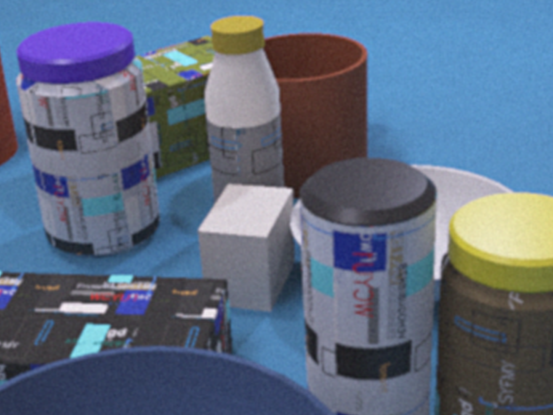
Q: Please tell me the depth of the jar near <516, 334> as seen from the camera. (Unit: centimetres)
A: 40.3 cm
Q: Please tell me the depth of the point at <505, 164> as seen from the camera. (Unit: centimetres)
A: 71.3 cm
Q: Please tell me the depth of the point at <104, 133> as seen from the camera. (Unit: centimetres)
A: 58.6 cm
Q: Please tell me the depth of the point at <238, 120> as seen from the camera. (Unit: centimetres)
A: 59.1 cm
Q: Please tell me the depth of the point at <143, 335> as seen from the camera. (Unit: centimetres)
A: 47.5 cm
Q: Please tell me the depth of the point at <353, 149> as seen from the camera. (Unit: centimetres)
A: 68.4 cm
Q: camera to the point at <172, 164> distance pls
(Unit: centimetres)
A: 72.4 cm
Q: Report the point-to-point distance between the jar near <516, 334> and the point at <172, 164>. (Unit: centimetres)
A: 37.0 cm
